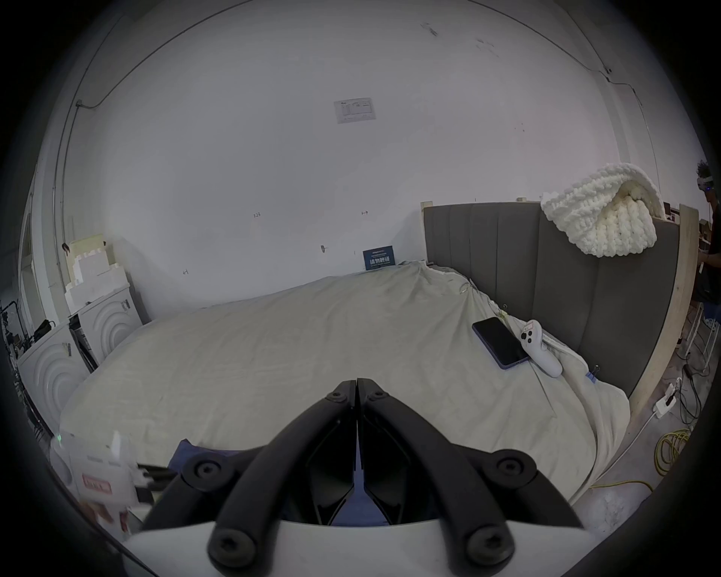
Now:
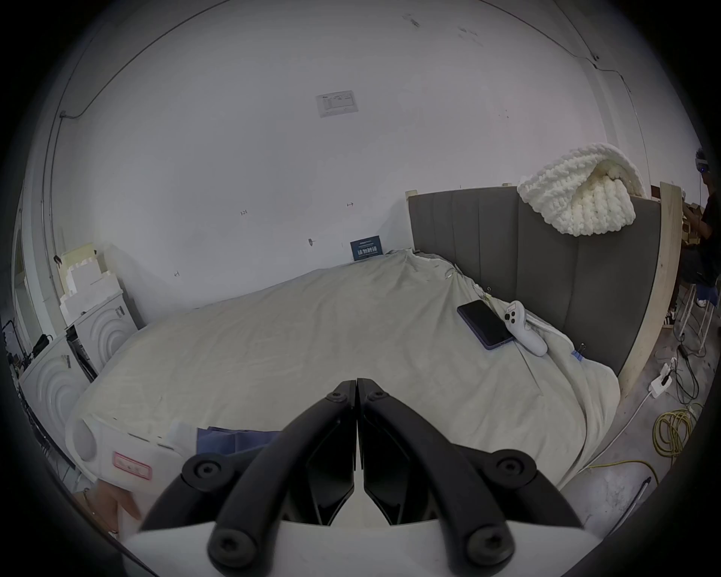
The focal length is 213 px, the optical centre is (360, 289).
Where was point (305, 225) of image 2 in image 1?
[319, 232]
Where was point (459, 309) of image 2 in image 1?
[474, 326]
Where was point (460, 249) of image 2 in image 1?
[476, 264]
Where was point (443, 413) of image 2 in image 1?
[457, 433]
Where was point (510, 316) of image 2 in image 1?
[527, 335]
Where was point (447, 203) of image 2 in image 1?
[464, 216]
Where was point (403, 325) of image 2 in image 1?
[417, 339]
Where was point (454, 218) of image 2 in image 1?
[471, 232]
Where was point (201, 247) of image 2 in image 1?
[212, 247]
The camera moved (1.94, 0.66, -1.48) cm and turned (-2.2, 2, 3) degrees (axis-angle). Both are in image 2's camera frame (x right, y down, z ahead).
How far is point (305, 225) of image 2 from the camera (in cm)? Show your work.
In image 1: (319, 232)
Lens distortion: small
With the camera's turn undone = (319, 232) rotated by (2.2, -2, -3) degrees = (308, 225)
Disparity in x = 308 − 305 = 3 px, too small to triangulate
Depth ≈ 115.2 cm
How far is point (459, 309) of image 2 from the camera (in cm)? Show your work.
In image 1: (474, 326)
Lens distortion: too large to triangulate
Depth ≈ 51.6 cm
